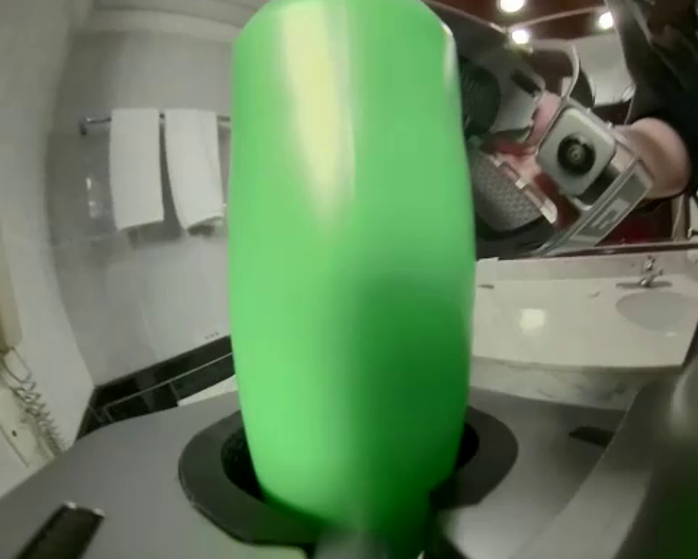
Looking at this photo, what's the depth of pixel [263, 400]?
Somewhere near 0.051 meters.

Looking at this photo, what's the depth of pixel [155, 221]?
Somewhere near 0.446 meters.

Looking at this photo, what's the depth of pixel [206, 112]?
Somewhere near 0.515 meters.

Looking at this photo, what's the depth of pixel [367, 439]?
Somewhere near 0.047 meters.

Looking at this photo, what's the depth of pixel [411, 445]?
Somewhere near 0.050 meters.

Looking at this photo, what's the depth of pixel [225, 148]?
Somewhere near 0.651 meters.

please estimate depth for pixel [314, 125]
About 0.040 meters.

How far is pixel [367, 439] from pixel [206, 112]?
0.876 meters or so.

